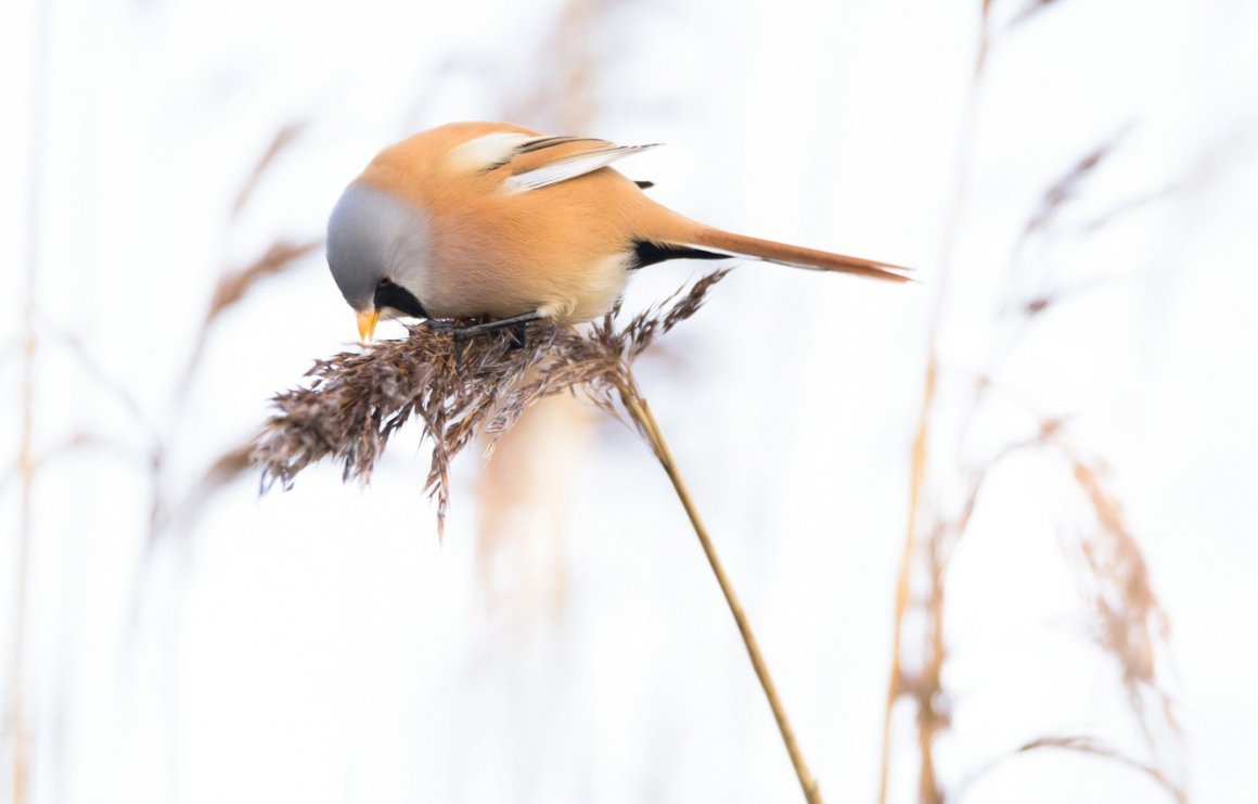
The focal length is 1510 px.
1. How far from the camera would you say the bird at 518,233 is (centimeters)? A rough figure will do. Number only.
40
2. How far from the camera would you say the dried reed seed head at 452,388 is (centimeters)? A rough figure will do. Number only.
35
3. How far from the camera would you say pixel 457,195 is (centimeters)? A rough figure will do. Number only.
40
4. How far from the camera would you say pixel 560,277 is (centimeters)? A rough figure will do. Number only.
40
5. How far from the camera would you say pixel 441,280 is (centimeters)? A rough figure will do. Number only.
39
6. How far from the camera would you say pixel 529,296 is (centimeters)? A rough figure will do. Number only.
39
